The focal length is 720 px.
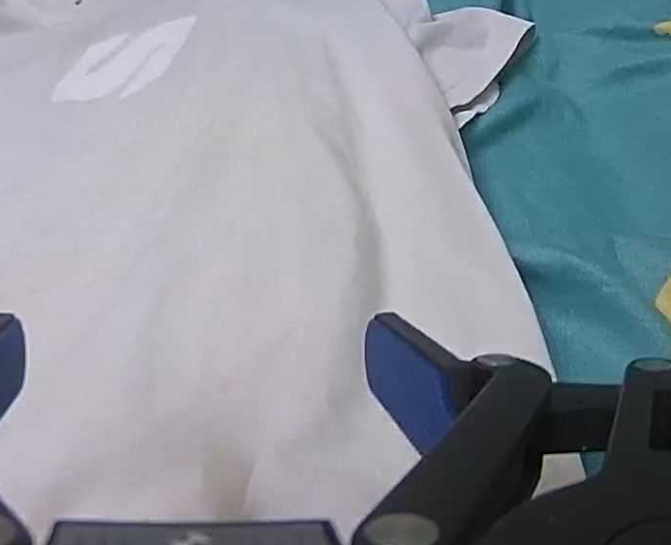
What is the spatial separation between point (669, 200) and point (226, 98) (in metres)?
0.215

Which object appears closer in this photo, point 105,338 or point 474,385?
point 474,385

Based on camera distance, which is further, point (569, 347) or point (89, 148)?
point (89, 148)

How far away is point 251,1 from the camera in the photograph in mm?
395

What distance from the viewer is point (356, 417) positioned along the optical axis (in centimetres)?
22.6

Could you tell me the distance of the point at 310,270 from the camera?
0.874 ft

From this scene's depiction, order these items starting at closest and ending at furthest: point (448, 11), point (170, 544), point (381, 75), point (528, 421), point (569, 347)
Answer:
point (170, 544) → point (528, 421) → point (569, 347) → point (381, 75) → point (448, 11)

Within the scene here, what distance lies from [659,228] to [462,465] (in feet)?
0.792

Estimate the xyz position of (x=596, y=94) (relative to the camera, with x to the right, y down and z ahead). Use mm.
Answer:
(134, -84, 339)

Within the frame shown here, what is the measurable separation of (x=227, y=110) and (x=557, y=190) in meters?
0.159

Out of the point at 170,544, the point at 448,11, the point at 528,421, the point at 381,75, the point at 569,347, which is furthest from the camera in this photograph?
the point at 448,11

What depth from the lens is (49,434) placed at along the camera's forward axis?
24.1cm

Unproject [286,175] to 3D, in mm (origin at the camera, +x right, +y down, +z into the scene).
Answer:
(-21, -41, 300)

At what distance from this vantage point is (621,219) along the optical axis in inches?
11.28

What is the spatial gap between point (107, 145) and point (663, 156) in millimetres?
270

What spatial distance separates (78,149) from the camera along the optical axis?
13.74 inches

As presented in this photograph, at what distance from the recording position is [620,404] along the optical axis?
8.6 cm

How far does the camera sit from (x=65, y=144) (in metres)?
0.355

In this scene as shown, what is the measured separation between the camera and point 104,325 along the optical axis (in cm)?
27.3

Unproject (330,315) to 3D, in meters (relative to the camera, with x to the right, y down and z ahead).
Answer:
(-0.001, 0.015, 0.252)

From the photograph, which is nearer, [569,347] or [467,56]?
[569,347]

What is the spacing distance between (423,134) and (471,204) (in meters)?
0.041

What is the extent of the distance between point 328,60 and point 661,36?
0.186 m
